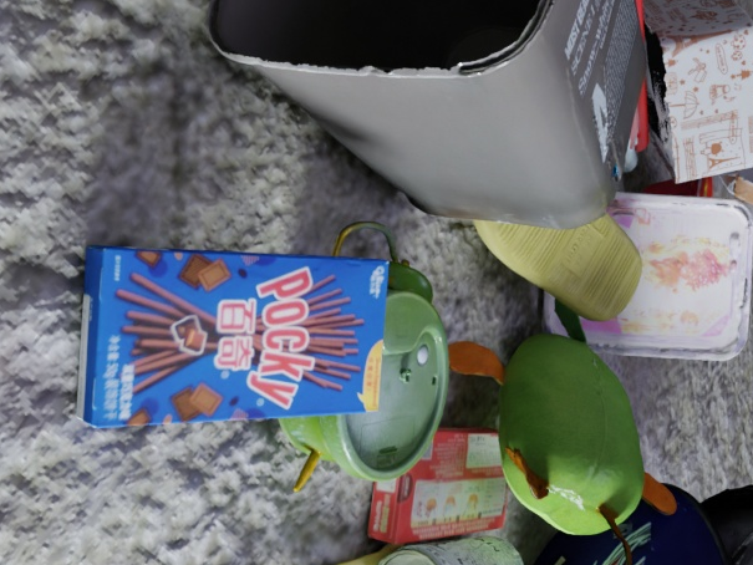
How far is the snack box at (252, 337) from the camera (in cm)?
58.5
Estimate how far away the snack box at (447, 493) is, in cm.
82.6
